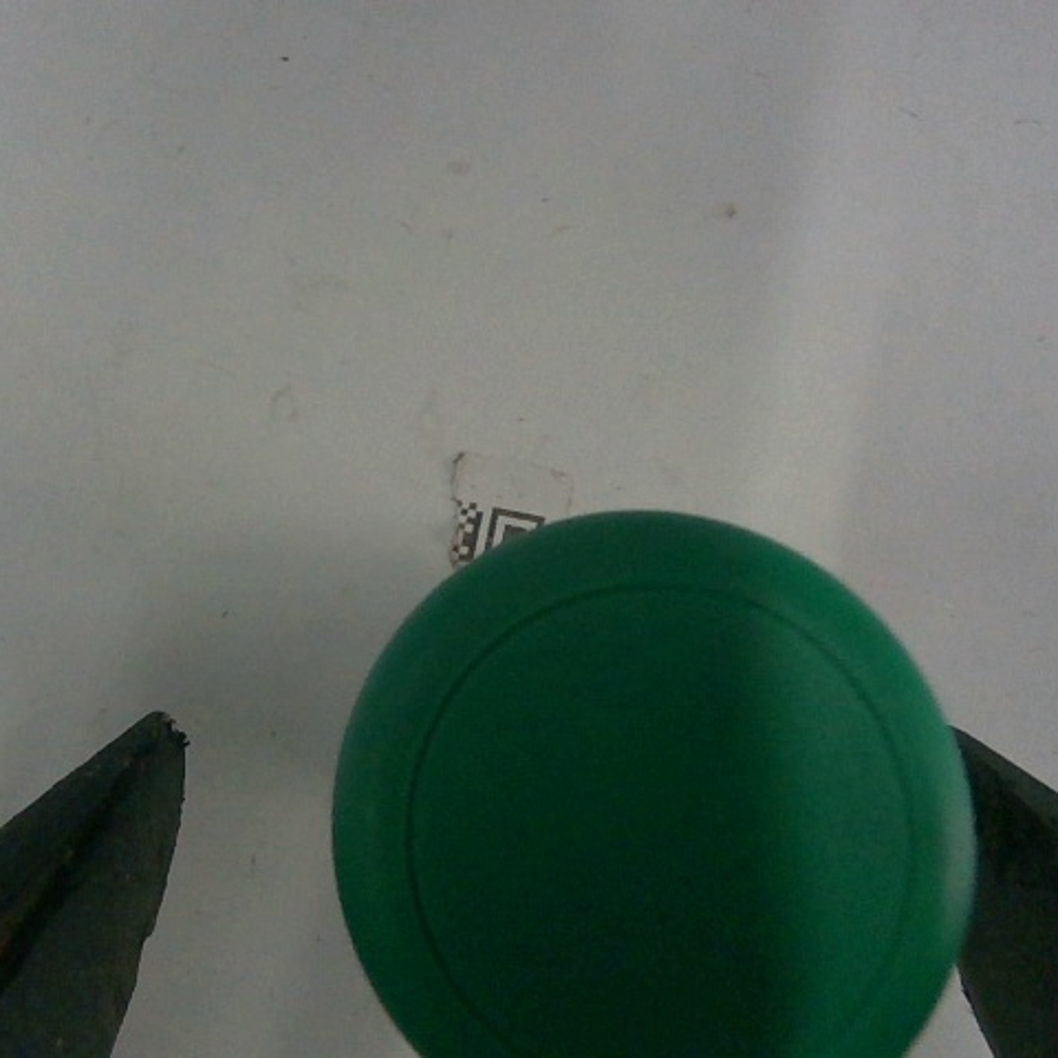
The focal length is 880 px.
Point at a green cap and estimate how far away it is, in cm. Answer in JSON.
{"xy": [653, 805], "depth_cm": 6.1}
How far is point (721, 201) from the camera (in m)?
0.138
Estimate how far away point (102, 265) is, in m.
0.139
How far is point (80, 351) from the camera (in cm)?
13.6
